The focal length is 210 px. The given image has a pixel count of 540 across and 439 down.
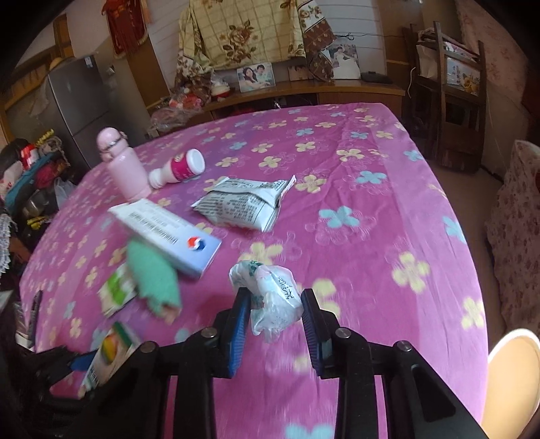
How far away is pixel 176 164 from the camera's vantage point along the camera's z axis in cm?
31.7

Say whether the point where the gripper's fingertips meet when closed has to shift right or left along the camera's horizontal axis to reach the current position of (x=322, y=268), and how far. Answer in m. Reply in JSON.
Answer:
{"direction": "right", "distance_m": 0.043}

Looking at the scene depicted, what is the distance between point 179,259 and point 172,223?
0.144ft

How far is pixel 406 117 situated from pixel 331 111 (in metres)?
1.173

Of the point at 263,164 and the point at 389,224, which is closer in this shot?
the point at 389,224

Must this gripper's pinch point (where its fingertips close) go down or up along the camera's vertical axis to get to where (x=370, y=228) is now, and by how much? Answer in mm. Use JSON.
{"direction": "up", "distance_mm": 46}

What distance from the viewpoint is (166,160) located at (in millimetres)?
473

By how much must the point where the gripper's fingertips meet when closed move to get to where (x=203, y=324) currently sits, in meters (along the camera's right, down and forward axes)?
(-0.064, 0.041, 0.039)

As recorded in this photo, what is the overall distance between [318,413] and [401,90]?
4.634 feet

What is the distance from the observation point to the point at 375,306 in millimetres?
147

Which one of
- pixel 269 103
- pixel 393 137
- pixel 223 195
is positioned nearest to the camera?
pixel 223 195

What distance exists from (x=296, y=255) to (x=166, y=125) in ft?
4.880

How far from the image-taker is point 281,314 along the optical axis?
0.353 ft

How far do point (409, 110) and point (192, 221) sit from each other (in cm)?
160.7

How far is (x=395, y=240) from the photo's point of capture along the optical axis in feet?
0.597

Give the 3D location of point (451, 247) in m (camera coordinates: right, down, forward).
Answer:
(0.188, 0.009, 0.159)

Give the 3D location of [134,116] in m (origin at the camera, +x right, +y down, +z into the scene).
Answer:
(-1.435, -1.261, 1.507)

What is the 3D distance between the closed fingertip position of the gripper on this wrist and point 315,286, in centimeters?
5.5

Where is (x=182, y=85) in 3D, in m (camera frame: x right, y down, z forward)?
(-0.667, -1.121, 1.113)

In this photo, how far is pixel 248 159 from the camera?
34.9 cm

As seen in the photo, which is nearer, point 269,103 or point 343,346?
point 343,346

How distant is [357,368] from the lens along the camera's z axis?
0.054 metres

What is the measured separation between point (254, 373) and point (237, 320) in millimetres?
82

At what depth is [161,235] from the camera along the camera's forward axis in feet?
0.593

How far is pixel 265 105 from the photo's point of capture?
1195mm

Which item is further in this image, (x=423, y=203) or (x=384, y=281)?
(x=423, y=203)

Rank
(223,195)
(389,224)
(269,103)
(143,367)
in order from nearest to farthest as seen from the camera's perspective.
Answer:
(143,367)
(389,224)
(223,195)
(269,103)
